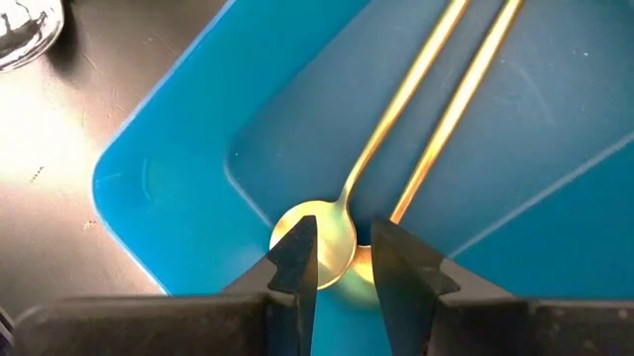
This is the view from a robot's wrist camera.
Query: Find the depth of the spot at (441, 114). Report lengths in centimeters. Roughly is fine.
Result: Roughly 13 centimeters.
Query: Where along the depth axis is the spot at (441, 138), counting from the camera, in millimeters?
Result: Roughly 134 millimeters.
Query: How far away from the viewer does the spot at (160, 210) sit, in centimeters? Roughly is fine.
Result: Roughly 12 centimeters.
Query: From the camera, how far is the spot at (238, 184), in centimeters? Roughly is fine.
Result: Roughly 16 centimeters.
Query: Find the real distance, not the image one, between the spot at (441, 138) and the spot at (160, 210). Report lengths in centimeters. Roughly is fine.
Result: Roughly 11 centimeters.
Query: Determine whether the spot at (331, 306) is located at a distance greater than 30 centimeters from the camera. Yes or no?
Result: No.
